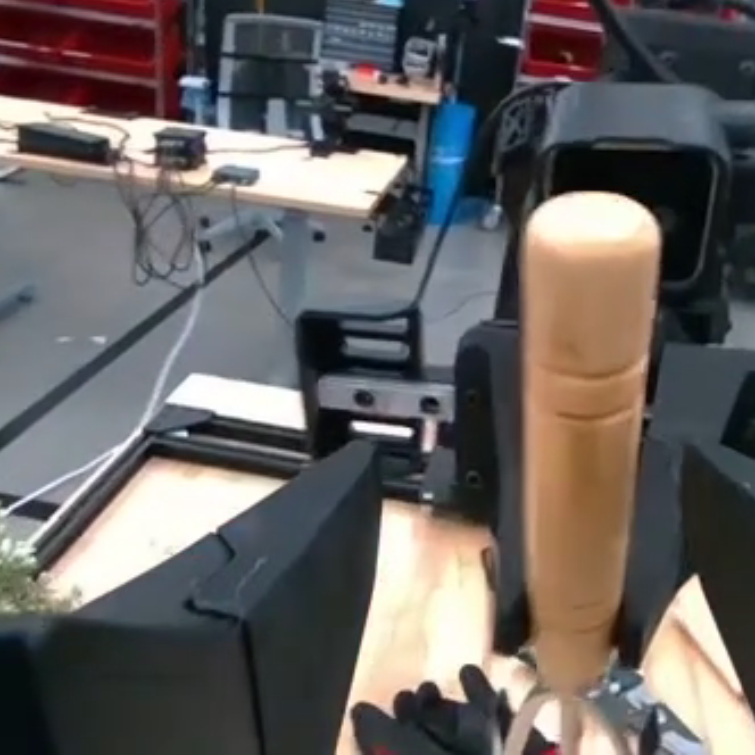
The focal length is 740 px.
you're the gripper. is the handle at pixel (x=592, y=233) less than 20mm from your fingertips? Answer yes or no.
No.
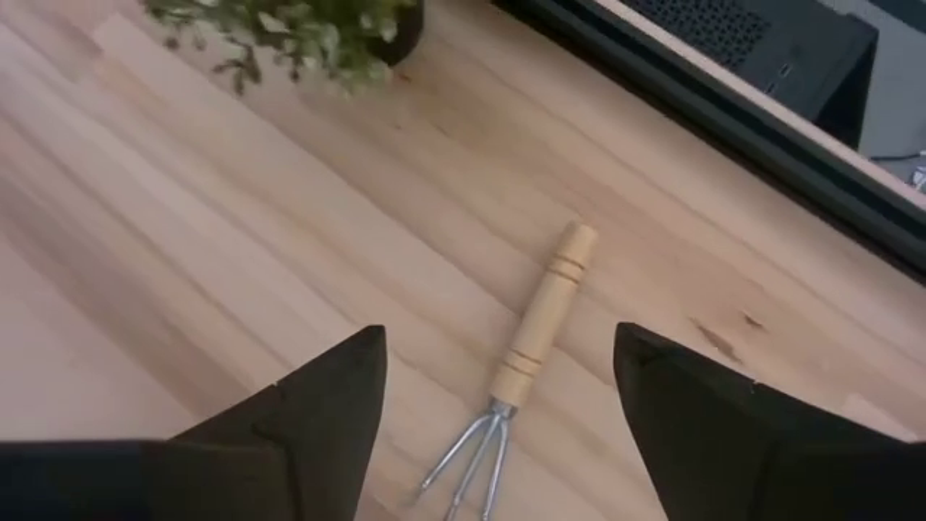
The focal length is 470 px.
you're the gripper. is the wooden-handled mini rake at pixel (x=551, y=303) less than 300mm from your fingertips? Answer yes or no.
Yes.
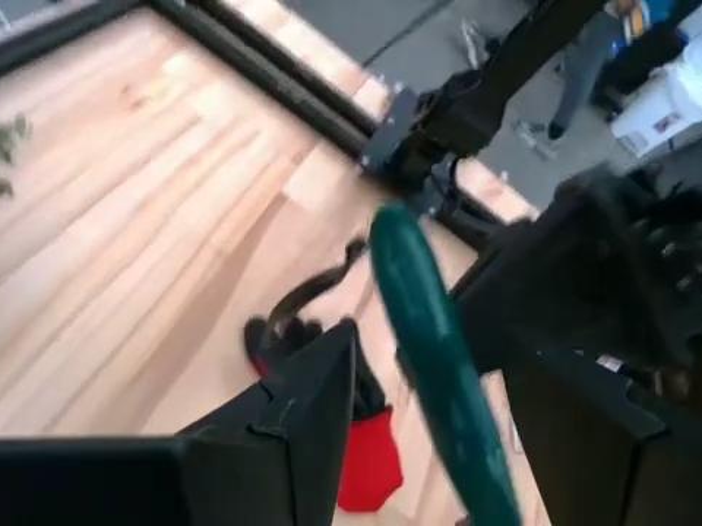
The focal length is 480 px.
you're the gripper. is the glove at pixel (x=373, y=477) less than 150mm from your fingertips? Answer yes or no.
No.
